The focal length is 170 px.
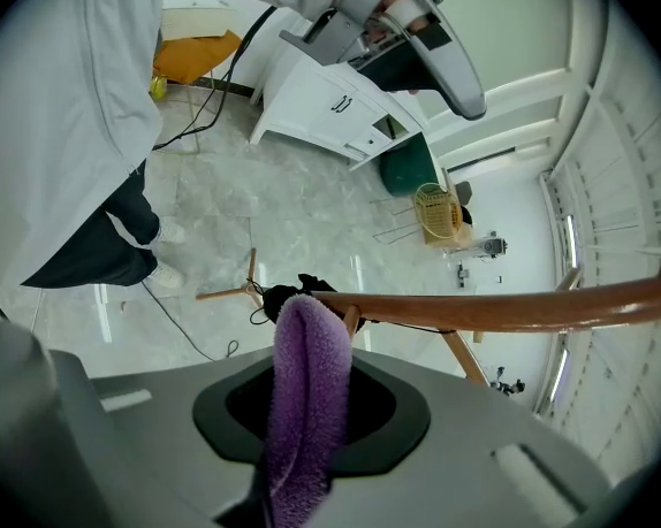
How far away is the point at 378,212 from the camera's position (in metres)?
1.76

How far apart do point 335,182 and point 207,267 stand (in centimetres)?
117.2

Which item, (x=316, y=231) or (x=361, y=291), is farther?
(x=361, y=291)

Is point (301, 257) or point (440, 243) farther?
point (440, 243)

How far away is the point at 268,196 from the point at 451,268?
13.457 feet

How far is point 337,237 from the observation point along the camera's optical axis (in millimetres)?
1358

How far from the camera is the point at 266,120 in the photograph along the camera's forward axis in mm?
779

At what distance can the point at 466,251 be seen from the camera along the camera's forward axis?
337.5 cm

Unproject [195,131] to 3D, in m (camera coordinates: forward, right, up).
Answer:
(0.702, -0.789, 0.795)

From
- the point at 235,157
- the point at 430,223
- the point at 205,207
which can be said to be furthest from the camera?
the point at 430,223

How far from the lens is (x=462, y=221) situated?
88.55 inches

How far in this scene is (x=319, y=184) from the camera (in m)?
1.28

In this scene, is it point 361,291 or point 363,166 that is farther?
point 363,166

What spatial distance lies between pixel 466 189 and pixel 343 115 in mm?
2705

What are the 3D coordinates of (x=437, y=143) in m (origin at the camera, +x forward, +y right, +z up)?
(1.920, 1.490, 1.635)

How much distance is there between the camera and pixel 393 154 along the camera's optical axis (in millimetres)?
1642

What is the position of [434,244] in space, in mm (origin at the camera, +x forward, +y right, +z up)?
(2582, 1666, 305)

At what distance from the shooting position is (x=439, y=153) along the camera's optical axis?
2.16 metres

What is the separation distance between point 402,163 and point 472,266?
3.78 meters

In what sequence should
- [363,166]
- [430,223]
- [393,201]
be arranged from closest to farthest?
[363,166] → [393,201] → [430,223]

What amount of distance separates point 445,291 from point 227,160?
149.92 inches

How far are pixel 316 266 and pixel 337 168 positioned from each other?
91.7cm

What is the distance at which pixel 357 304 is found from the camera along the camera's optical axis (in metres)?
0.22
